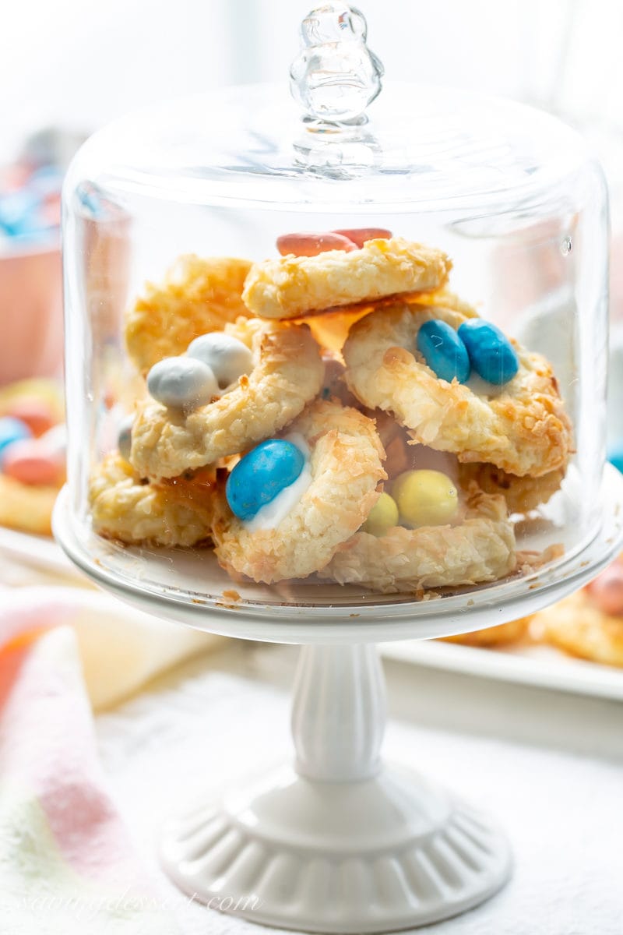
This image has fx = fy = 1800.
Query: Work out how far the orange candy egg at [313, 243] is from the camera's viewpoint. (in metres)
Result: 0.401 metres
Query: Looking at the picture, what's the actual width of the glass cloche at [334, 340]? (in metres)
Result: 0.142 metres
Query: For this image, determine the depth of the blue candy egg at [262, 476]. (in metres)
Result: 0.385 metres
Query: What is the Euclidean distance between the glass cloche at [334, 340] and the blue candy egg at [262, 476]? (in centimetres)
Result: 4.3 centimetres
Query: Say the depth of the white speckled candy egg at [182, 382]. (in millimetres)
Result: 402 millimetres
